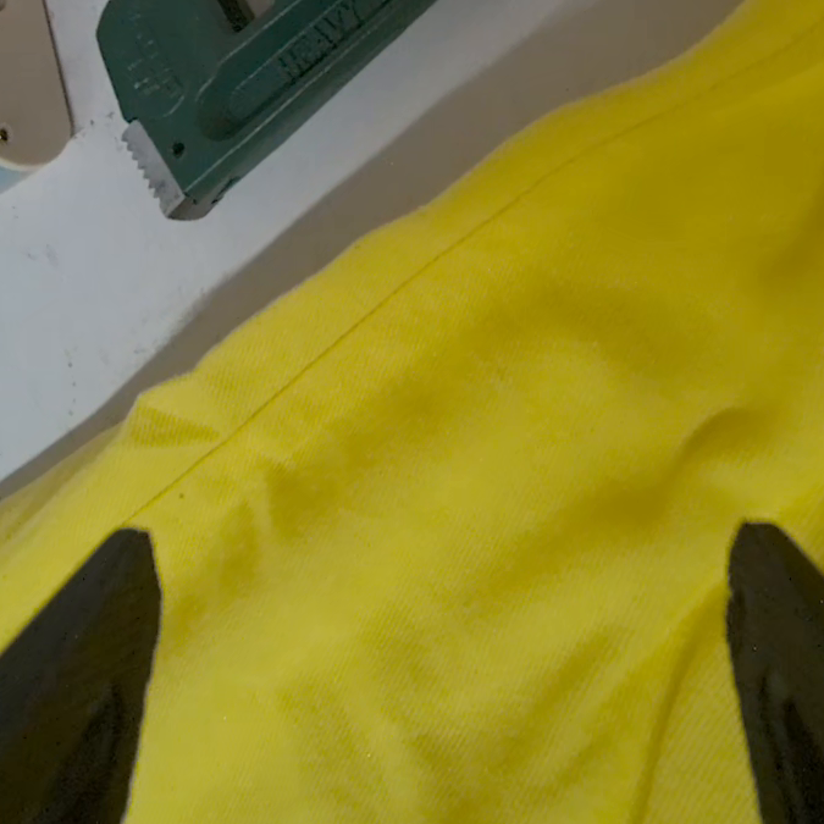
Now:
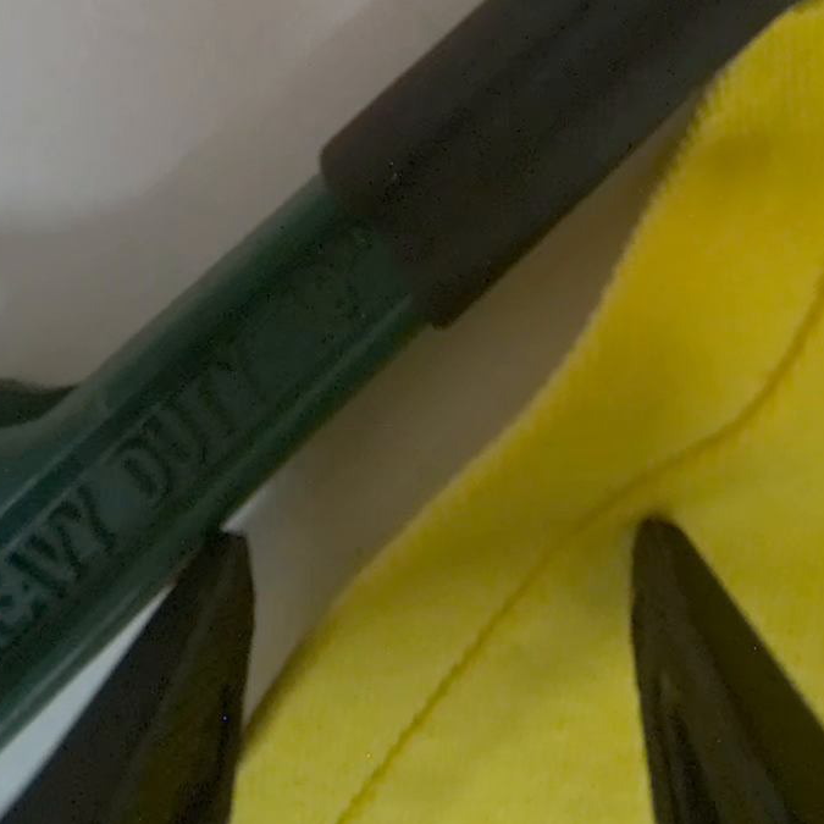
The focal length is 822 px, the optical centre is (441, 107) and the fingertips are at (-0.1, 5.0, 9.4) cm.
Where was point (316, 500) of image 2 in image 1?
[459, 35]
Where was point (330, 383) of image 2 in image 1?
out of view
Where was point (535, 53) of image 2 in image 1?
out of view
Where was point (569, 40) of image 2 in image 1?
out of view
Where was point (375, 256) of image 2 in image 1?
out of view
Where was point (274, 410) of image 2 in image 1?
out of view
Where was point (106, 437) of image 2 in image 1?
out of view
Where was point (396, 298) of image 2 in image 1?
out of view
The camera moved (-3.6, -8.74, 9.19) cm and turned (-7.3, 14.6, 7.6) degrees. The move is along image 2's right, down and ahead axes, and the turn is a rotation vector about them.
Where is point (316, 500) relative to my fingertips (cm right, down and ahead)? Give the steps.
Same point in image 1: (459, 35)
Lens distortion: small
With the camera's turn undone = (459, 35) rotated by (7.3, -14.6, -7.6) degrees = (227, -64)
Parallax in y = -64 − 500 = -564 px
Pixels from centre = -64 − 107 = -171 px
Depth = (focal length × move down − pixels from centre × move ahead) ÷ parallax = (822 × (-8.74) − (-171) × 9.19) ÷ (-564) = (-7184.28 − (-1571.49)) ÷ (-564) = -5612.79 ÷ (-564) = 10.0 cm
Right of the camera ≈ -1.5 cm
Down from the camera ≈ 4.5 cm
Offset = (right, down, depth) − fingertips = (-1.5, 4.5, 10.0) − (-0.1, 5.0, 9.4) = (-1.4, -0.5, 0.6) cm
Would closing now pinch that exact spot? maybe
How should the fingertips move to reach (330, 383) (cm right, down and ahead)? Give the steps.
Same point in image 1: out of view, so can't triangulate
Depth by eye ≈ 9.2 cm
Right of the camera ≈ -1.2 cm
Down from the camera ≈ 2.9 cm
Offset = (right, down, depth) − fingertips = (-1.2, 2.9, 9.2) − (-0.1, 5.0, 9.4) = (-1.1, -2.1, -0.2) cm
Would closing now pinch that exact spot? no
